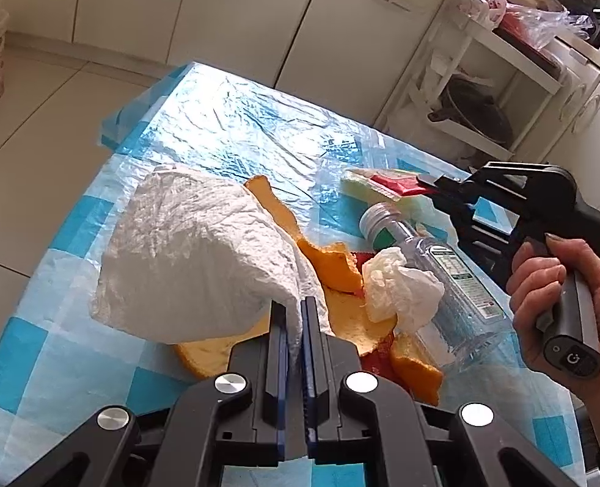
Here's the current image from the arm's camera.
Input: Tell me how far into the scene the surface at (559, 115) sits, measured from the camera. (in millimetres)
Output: 861 millimetres
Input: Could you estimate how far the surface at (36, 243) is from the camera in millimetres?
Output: 632 millimetres
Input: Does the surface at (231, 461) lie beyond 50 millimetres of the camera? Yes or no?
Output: yes
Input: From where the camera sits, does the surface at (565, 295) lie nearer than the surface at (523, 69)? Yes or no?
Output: yes
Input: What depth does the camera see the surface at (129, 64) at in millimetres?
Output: 1072 millimetres
